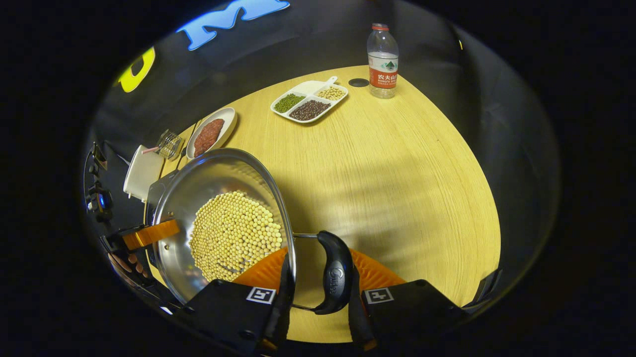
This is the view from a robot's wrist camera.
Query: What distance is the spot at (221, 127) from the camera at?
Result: 399mm
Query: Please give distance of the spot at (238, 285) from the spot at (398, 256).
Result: 192mm
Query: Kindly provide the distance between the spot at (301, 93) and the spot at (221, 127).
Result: 268mm
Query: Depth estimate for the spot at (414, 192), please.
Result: 205mm
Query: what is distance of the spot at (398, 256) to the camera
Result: 173mm
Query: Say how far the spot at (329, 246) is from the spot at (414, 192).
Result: 169mm
